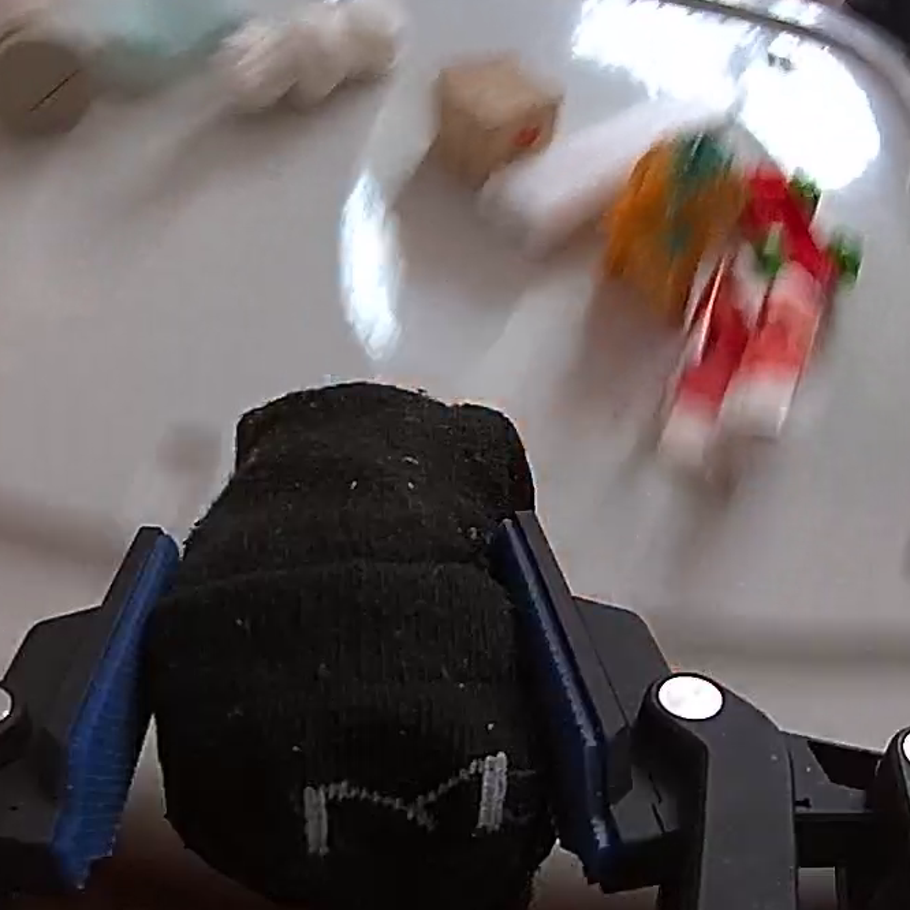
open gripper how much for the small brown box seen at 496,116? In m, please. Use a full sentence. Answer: From the image, the width of the small brown box seen at 496,116 is estimated at 0.051 m.
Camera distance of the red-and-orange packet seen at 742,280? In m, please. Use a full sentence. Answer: Relative to the camera, the red-and-orange packet seen at 742,280 sits at a depth of 0.249 m.
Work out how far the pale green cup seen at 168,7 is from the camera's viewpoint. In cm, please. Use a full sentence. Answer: Seen from the camera, the pale green cup seen at 168,7 lies at a depth of 33.2 cm.
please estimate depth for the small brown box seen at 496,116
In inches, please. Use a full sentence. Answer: The small brown box seen at 496,116 is at a depth of 11.3 in.
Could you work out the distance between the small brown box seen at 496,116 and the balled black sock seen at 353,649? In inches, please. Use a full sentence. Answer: The 3D distance between the small brown box seen at 496,116 and the balled black sock seen at 353,649 comes to 9.4 in.
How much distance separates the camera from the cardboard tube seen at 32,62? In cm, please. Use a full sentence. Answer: The camera is separated from the cardboard tube seen at 32,62 by 29.4 cm.
